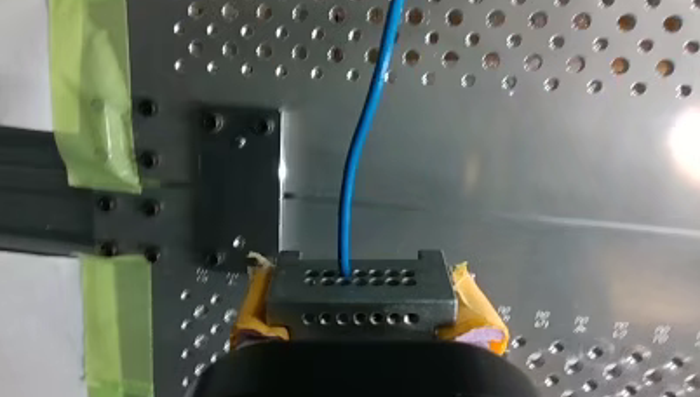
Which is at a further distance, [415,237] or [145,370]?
[145,370]

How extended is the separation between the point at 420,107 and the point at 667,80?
0.383 feet

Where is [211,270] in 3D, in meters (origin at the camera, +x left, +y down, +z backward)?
(0.083, 0.043, -0.314)

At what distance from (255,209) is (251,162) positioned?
0.089 ft

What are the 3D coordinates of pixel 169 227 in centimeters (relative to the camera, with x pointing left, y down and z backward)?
(11.0, 1.8, -32.0)

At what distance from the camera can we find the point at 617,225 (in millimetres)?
267

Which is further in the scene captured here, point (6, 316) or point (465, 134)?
point (6, 316)

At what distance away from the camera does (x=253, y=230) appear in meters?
0.305

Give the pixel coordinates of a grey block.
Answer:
[363, 289]

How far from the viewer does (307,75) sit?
0.286 meters

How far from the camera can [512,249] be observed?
28.0 cm

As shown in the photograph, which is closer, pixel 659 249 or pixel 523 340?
pixel 659 249

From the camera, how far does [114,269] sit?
0.334m

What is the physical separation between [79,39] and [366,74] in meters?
0.170

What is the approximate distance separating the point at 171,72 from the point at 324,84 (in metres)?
0.090

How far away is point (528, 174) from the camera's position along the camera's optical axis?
0.892 feet

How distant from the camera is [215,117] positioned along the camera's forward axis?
0.962 feet

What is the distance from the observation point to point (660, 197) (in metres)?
0.261
